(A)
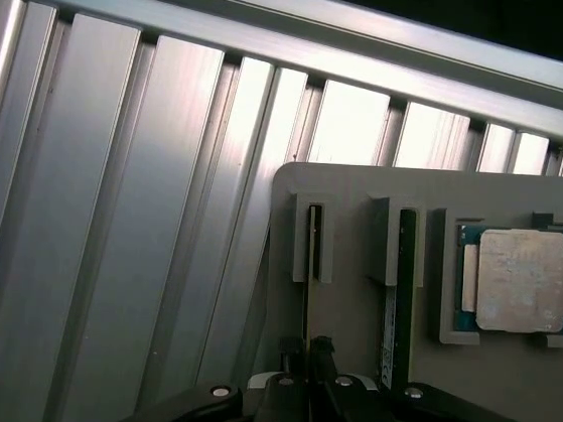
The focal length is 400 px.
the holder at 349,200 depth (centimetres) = 17.9
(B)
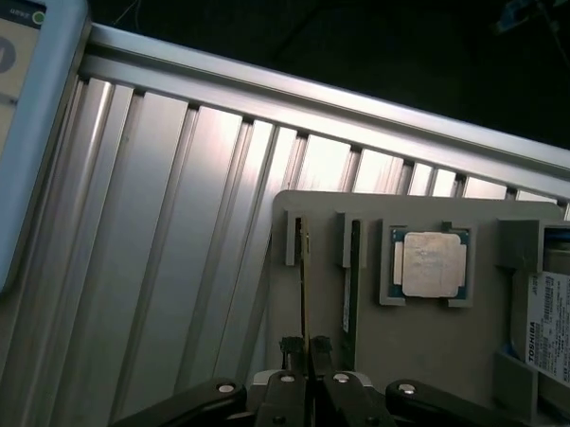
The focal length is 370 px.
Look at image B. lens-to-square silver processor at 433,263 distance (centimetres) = 24.9
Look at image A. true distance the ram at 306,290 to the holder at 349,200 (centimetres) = 4.6
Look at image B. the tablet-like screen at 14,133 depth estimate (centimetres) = 22.6
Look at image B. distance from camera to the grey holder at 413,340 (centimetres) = 25.9
